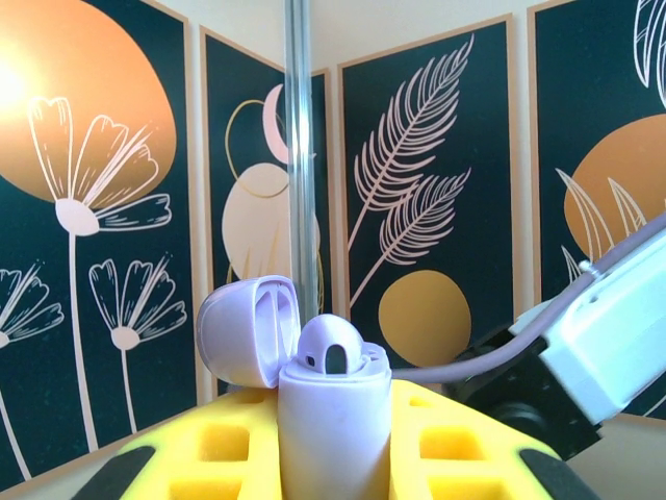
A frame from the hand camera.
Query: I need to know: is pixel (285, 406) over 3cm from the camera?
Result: Yes
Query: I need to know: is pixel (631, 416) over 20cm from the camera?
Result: Yes
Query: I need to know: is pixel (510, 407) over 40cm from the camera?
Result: No
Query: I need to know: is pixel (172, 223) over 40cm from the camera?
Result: Yes
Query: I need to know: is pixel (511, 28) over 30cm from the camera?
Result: Yes
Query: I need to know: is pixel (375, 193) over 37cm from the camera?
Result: Yes
